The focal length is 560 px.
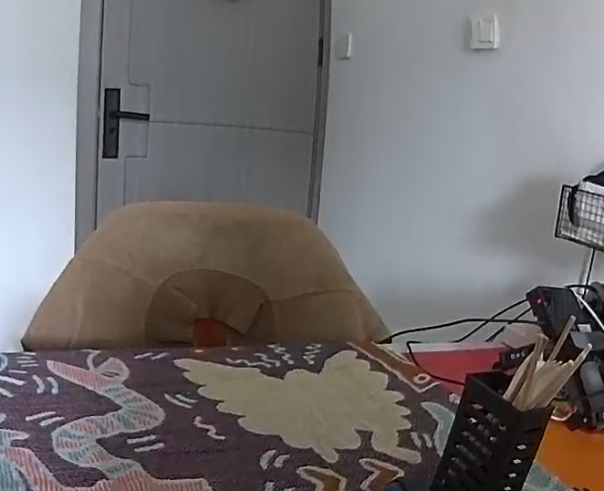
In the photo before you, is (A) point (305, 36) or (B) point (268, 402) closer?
(B) point (268, 402)

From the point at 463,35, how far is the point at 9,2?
135.6cm

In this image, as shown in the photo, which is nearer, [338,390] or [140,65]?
[338,390]

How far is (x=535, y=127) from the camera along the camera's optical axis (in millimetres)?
1172

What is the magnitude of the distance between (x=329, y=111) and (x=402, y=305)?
0.79 meters

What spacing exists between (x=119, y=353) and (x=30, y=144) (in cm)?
124.6

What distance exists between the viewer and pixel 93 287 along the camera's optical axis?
2.717 ft

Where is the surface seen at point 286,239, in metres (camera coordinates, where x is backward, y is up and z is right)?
(-0.955, 0.010, -0.025)

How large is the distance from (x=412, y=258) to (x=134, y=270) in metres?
0.93

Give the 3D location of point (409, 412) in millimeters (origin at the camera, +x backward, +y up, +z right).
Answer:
(-634, -189, 133)

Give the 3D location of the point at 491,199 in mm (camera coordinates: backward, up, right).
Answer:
(-1311, 118, 465)

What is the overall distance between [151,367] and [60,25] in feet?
4.63

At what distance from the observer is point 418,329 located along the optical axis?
155.5 cm

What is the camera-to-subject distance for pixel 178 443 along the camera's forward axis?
503 mm

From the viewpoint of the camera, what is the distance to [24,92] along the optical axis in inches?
63.02

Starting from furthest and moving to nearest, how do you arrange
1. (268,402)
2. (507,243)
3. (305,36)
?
(305,36) → (507,243) → (268,402)

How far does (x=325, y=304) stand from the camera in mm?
907

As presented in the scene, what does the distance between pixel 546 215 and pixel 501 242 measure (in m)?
0.15

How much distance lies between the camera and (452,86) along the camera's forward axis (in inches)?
55.99

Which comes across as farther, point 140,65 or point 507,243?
point 140,65

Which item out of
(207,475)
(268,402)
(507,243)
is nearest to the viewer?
(207,475)

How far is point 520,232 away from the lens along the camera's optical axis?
122.1cm

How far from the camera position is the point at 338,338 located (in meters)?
0.89
